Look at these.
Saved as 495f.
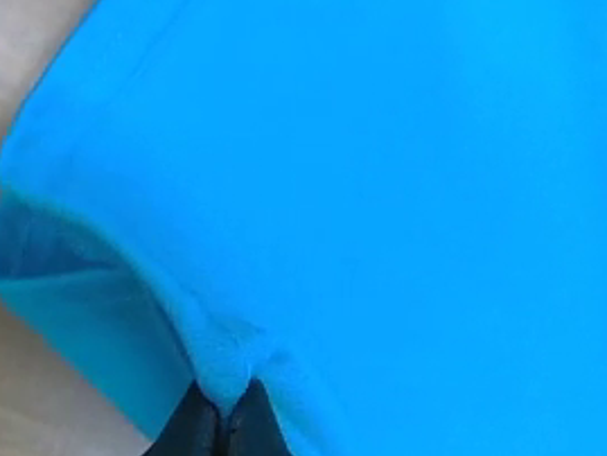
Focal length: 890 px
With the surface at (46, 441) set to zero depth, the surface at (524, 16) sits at 3.7 centimetres.
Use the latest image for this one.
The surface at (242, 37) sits 21.7 centimetres from the camera.
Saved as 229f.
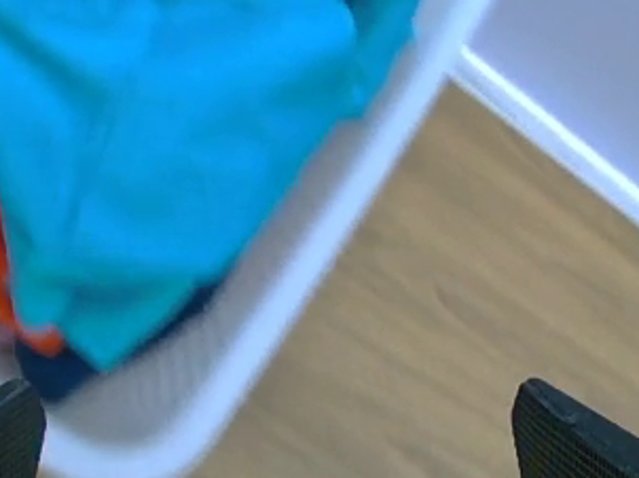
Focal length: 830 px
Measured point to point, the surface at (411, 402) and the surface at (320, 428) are 5.7 centimetres apart.
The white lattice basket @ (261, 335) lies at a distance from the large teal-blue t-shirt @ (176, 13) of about 11.4 centimetres.
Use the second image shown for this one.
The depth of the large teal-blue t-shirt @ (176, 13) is 27.4 centimetres.
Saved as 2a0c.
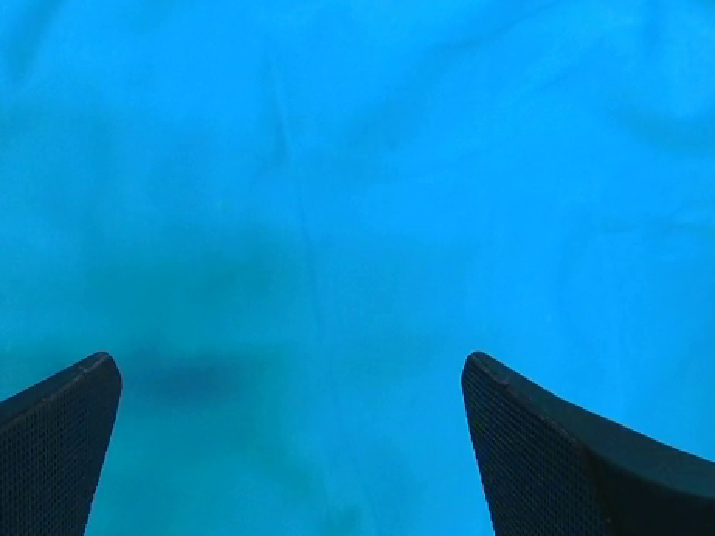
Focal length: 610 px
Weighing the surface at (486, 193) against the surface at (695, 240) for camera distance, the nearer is the surface at (486, 193).
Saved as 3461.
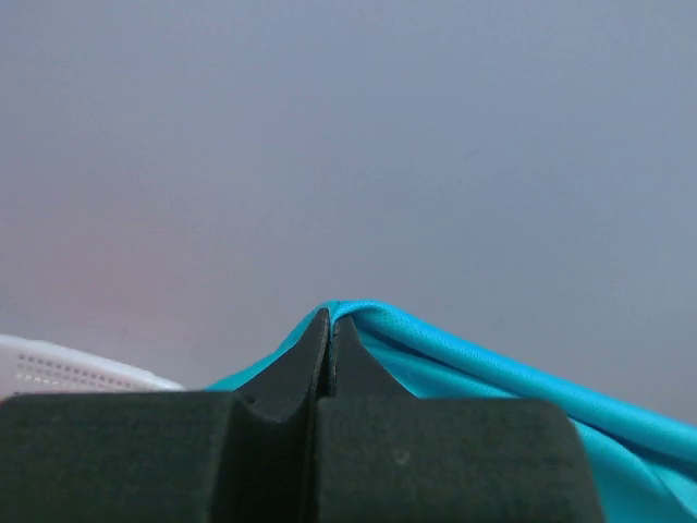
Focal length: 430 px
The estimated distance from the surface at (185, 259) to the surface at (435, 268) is 28.1 centimetres.
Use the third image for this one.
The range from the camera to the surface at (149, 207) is 19.7 centimetres.
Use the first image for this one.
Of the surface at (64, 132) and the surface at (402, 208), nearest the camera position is the surface at (64, 132).
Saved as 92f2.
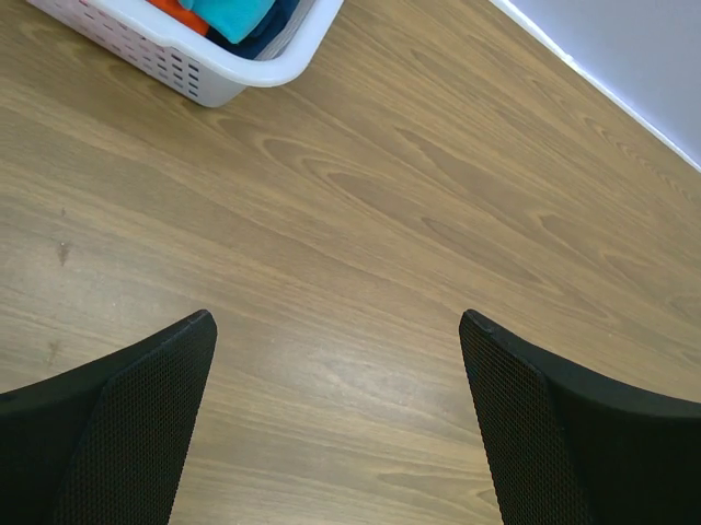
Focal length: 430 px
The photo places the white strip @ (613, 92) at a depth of 57.9 centimetres.
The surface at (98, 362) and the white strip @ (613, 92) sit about 68.7 centimetres from each other.
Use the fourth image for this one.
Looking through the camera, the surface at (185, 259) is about 47.7 centimetres away.
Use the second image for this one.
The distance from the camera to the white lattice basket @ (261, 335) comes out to 30.1 centimetres.
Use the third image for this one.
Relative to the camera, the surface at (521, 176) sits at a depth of 25.1 centimetres.
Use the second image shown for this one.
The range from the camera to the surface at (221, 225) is 28.8 centimetres.
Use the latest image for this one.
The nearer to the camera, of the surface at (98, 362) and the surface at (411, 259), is the surface at (98, 362).
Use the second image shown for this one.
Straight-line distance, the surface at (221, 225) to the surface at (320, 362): 15.9 centimetres.
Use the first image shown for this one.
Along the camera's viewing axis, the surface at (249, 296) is 22.5 centimetres out.
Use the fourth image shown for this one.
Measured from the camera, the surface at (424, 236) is 46.1 centimetres away.
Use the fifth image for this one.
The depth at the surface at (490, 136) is 44.8 centimetres.
